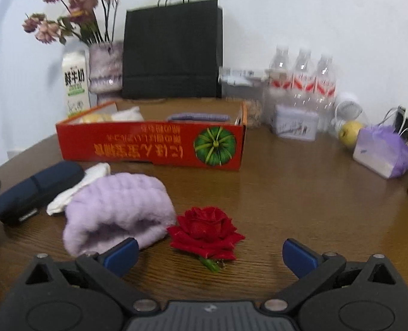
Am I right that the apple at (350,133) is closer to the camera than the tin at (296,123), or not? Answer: yes
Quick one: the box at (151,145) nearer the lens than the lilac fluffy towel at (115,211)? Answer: no
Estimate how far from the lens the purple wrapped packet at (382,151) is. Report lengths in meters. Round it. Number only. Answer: 0.32
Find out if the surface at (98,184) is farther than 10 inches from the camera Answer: no
